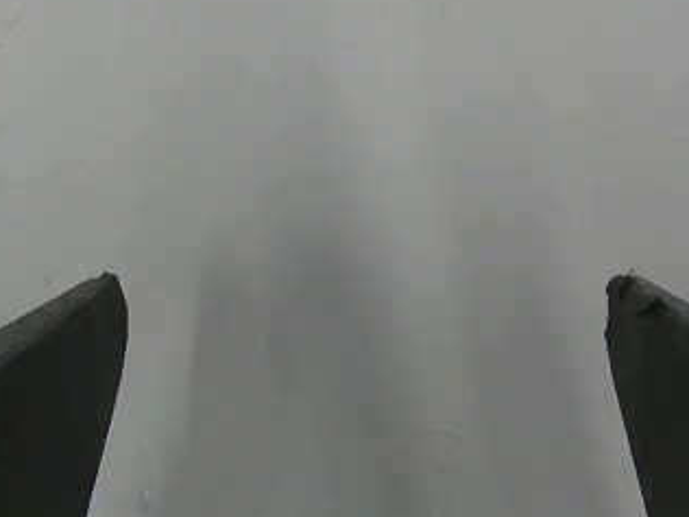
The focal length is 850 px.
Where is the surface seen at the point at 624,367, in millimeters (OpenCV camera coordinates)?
(46, 18, 140)

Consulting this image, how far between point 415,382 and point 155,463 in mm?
57

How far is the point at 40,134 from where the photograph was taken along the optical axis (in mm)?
199

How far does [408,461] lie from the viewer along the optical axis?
0.605ft

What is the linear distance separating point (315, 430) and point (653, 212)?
95mm

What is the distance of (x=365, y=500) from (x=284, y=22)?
11.5 centimetres

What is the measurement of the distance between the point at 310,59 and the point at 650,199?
0.294 ft

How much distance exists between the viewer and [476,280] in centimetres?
19.5

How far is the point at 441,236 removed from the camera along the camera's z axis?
19.8cm

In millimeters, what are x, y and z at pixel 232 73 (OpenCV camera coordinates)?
(-27, -45, 206)

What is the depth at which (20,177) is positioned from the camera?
0.642 ft

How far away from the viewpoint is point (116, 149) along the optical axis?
0.20m

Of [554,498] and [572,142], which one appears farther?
[572,142]

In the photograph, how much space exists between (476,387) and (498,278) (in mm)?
25

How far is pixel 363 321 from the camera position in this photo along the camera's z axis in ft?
0.63

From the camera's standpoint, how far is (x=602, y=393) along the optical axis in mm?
190

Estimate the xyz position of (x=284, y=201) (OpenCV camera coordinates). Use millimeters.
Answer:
(-14, -13, 198)

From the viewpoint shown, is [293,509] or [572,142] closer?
[293,509]

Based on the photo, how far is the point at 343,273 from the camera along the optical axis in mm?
194

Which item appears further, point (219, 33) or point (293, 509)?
point (219, 33)

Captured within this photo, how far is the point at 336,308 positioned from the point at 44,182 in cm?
7.3
